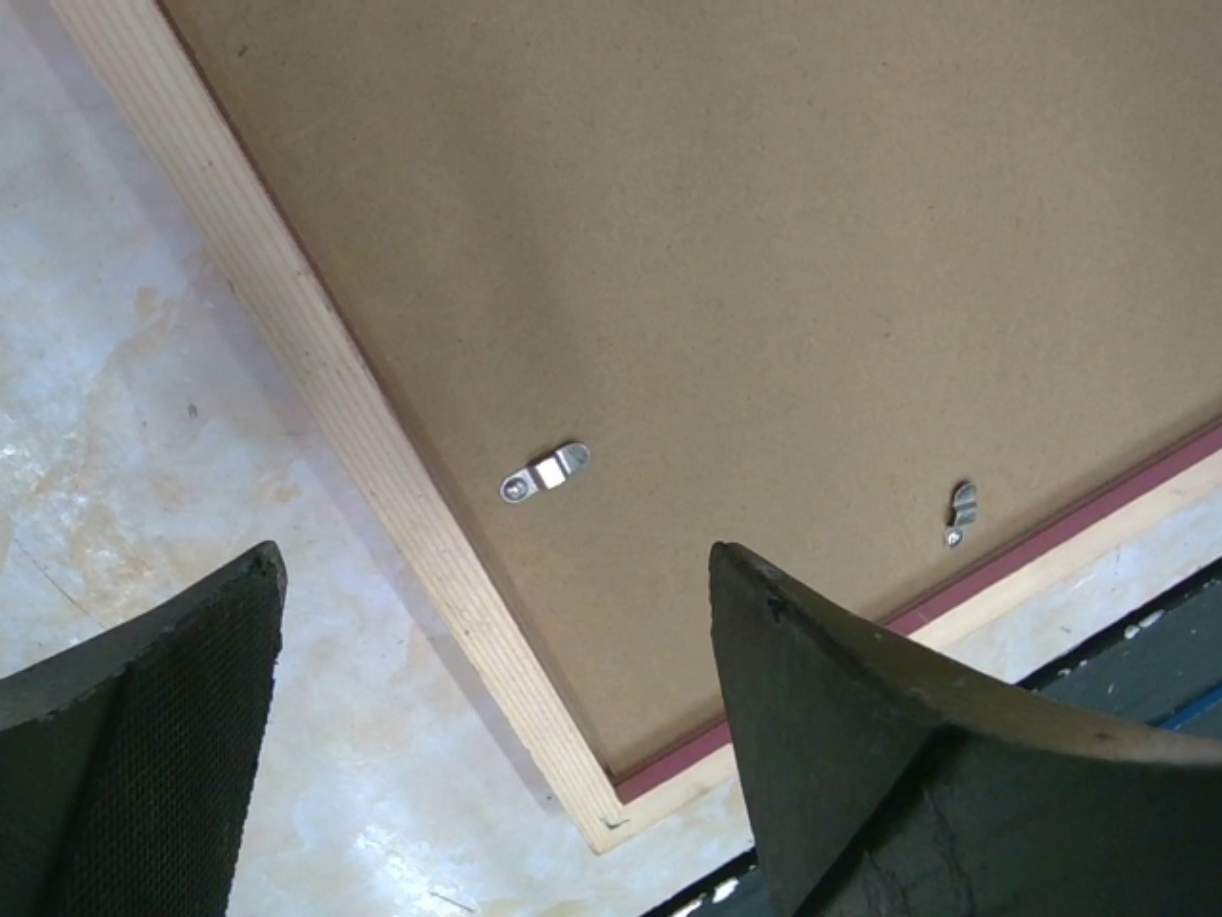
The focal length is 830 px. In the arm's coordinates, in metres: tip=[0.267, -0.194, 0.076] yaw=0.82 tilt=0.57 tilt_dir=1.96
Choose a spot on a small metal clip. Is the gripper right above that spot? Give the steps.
Small metal clip: at (548, 469)
Spot straight below the gripper: (440, 465)
Error right in the image ~ 0.030 m
Error up in the image ~ -0.005 m
Image right, in the arm's axes = (cos(yaw), sin(yaw)) = (cos(0.82), sin(0.82)) = (0.682, 0.731)
Image up, in the arm's axes = (-sin(yaw), cos(yaw)) = (-0.731, 0.682)
Move = error right * image right + error up * image up = 0.030 * (0.682, 0.731) + (-0.005) * (-0.731, 0.682) = (0.024, 0.019) m
Target = tip + move = (0.267, -0.194) + (0.024, 0.019) = (0.291, -0.175) m
Distance to move = sqrt(0.024**2 + 0.019**2) = 0.031 m
Lined up (within 0.02 m)? 0.031 >= 0.02, so no
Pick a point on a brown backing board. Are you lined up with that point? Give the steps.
Brown backing board: at (846, 253)
Spot straight below the gripper: (440, 465)
Error right in the image ~ 0.110 m
Error up in the image ~ 0.046 m
Image right, in the arm's axes = (cos(yaw), sin(yaw)) = (cos(0.82), sin(0.82)) = (0.682, 0.731)
Image up, in the arm's axes = (-sin(yaw), cos(yaw)) = (-0.731, 0.682)
Move = error right * image right + error up * image up = 0.110 * (0.682, 0.731) + 0.046 * (-0.731, 0.682) = (0.041, 0.112) m
Target = tip + move = (0.267, -0.194) + (0.041, 0.112) = (0.308, -0.082) m
Distance to move = sqrt(0.041**2 + 0.112**2) = 0.119 m
Lined up (within 0.02 m)? 0.119 >= 0.02, so no
